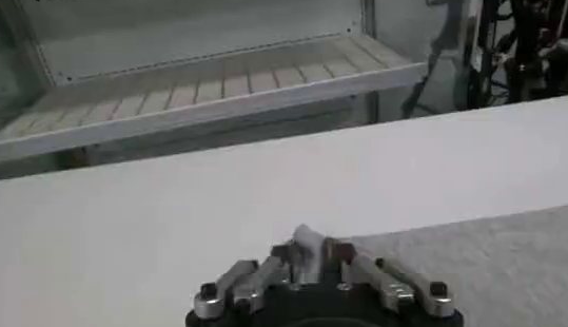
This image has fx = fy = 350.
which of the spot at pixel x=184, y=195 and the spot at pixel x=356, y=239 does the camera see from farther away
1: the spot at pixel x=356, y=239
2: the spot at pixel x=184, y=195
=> 2
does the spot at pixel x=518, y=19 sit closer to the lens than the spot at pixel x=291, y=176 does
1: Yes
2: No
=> 2
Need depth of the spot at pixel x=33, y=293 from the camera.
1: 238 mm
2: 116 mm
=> 1
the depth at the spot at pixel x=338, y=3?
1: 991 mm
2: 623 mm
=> 1
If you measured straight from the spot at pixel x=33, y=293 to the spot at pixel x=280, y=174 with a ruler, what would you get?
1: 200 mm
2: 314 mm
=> 1
